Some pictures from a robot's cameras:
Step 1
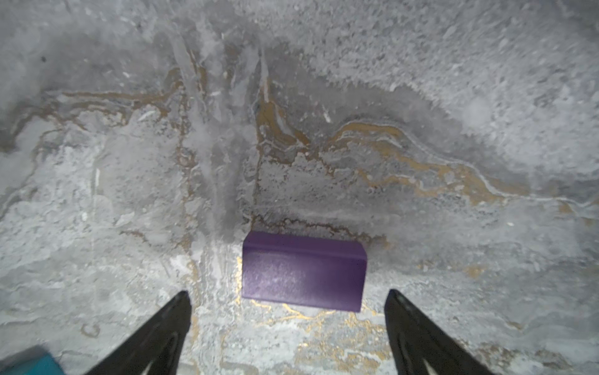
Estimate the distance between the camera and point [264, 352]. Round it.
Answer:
5 in from the camera.
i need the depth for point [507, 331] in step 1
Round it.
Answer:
5 in, roughly.
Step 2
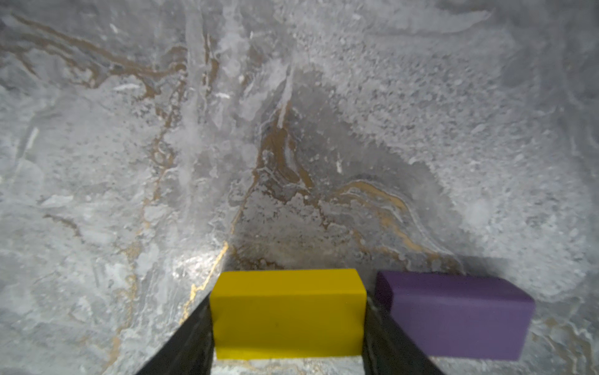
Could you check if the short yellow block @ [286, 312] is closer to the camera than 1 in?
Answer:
no
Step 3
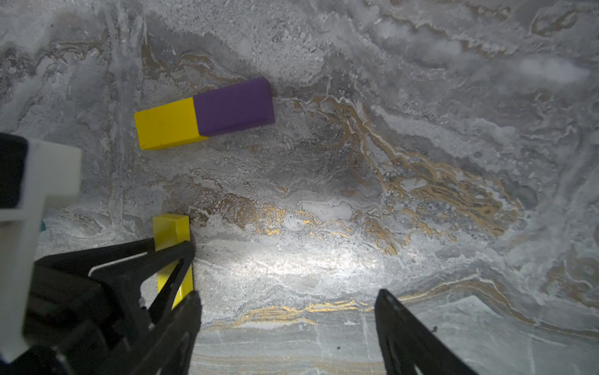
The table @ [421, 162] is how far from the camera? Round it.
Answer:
Close to 6 in.
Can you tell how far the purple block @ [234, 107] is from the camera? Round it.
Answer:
Roughly 6 in.
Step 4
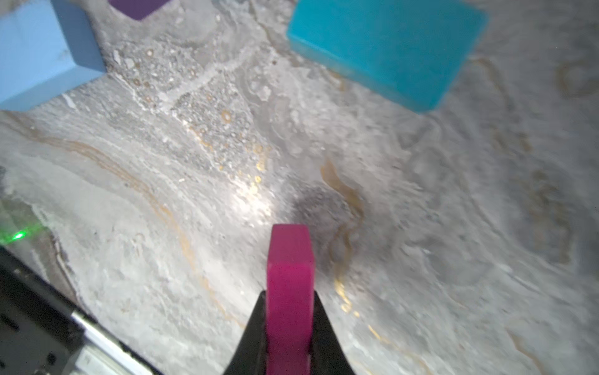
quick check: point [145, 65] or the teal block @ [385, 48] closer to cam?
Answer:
Going with the teal block @ [385, 48].
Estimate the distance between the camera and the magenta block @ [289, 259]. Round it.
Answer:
Roughly 3 in from the viewpoint.
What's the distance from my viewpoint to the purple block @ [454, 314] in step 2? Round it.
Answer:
3 in, roughly.
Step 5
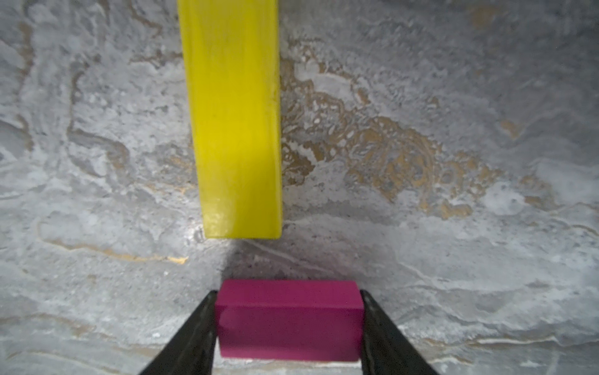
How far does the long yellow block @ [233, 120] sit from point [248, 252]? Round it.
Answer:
Around 2 in.
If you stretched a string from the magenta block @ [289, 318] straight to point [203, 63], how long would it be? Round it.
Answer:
~4 in
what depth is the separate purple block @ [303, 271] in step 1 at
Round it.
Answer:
I'd estimate 4 in.
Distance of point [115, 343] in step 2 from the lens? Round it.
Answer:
The camera is 4 in from point [115, 343] in step 2.
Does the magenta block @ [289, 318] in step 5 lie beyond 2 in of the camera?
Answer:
yes
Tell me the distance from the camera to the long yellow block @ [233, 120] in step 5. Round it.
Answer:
About 3 in.
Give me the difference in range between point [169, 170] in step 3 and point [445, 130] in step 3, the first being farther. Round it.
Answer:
Point [169, 170] in step 3 is 2 in farther back.
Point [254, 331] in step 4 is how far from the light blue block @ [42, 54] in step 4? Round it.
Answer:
Estimated: 6 in.
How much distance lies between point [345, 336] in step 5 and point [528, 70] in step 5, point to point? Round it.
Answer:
approx 5 in
